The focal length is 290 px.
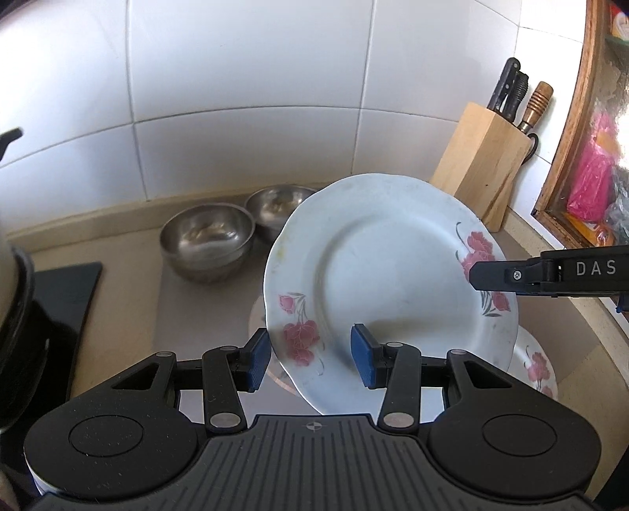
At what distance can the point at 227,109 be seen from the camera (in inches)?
13.47

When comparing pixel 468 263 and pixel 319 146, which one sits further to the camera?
pixel 319 146

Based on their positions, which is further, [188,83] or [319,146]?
[319,146]

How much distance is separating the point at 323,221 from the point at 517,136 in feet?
1.307

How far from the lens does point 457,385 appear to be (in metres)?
0.074

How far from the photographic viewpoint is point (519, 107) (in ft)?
1.187

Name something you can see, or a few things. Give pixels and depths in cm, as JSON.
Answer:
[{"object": "white plate", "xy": [393, 283], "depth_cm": 17.3}]

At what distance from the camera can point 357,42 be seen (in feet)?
1.040

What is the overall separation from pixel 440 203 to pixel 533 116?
13.78 inches

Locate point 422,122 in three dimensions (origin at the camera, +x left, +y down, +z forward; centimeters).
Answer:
(-18.4, -24.3, 42.8)

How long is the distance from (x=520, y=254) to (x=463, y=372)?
48.9cm

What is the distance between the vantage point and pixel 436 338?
16.4cm

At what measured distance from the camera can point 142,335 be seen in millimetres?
266

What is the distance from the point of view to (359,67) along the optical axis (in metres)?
0.346

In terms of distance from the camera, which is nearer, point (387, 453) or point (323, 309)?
point (387, 453)

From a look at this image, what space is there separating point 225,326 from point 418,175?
426 millimetres

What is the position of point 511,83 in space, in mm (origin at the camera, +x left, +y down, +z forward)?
(-306, -283, 308)

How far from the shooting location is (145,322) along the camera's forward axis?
0.279 meters
